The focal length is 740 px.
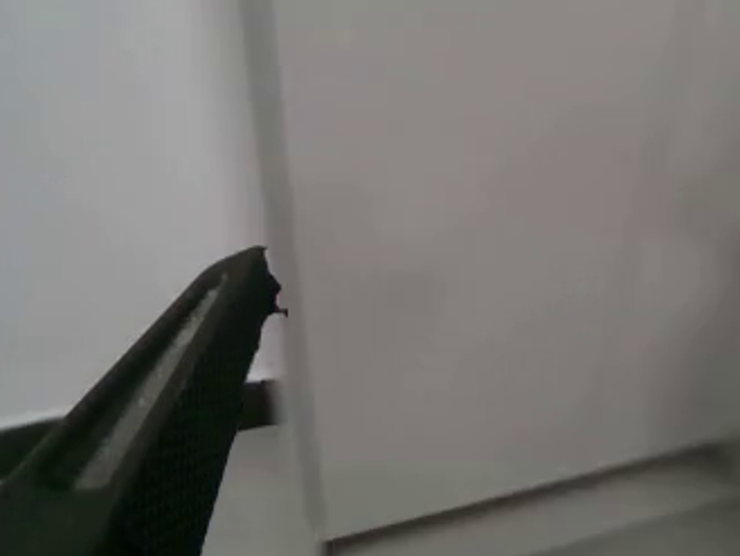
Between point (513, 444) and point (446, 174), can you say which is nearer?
point (446, 174)

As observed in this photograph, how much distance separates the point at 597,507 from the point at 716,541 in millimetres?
152

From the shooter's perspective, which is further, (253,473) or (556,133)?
(253,473)

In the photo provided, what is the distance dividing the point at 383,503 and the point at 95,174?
40.4 centimetres

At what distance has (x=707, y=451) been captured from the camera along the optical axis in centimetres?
88.6

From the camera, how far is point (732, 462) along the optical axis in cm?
87.8

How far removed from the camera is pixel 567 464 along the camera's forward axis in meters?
0.729

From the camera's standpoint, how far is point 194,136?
0.730 metres

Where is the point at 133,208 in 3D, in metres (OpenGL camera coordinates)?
(-0.226, 0.067, -0.757)

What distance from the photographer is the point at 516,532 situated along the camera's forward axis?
80.7 centimetres

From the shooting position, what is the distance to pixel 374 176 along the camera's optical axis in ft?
1.511

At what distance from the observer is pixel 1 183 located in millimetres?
713

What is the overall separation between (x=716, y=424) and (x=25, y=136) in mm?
761

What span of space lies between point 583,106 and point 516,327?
7.39 inches

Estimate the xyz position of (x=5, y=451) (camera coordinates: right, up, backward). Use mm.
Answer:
(-391, -190, -857)

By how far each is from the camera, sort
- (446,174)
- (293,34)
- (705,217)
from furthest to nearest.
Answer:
(705,217) > (446,174) > (293,34)

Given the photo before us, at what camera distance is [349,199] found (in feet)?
1.523

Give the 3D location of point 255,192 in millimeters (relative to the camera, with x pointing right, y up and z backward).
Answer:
(-65, 49, -441)

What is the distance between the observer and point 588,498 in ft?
2.742

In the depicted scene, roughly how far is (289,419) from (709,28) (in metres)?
0.409

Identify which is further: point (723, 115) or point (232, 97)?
point (723, 115)

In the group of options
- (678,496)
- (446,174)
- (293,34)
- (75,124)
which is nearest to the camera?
(293,34)

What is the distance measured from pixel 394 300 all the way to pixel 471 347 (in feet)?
0.302
